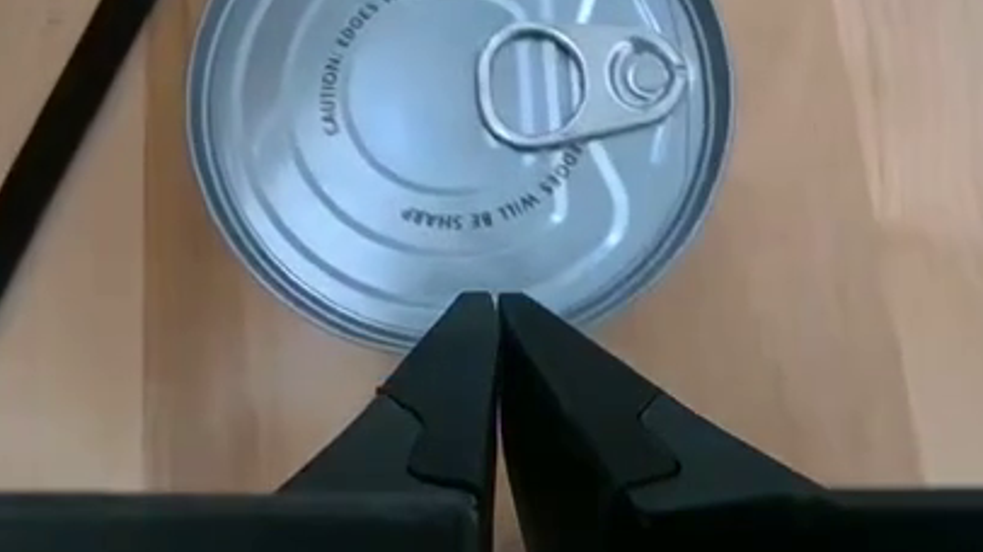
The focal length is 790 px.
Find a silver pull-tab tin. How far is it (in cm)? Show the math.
Location: (633, 71)
Opposite edges: (478, 85), (686, 85)
Span in the image = 686 - 478 = 208 px
Physical span ≈ 3.6 cm
Distance from the camera = focal length × physical span / span in the image = 790 × 3.6 / 208 = 13.7 cm
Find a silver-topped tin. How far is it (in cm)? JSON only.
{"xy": [461, 78], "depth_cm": 13.4}
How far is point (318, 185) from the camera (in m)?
0.13
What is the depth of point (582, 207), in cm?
13.2
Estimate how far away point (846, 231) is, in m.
0.15
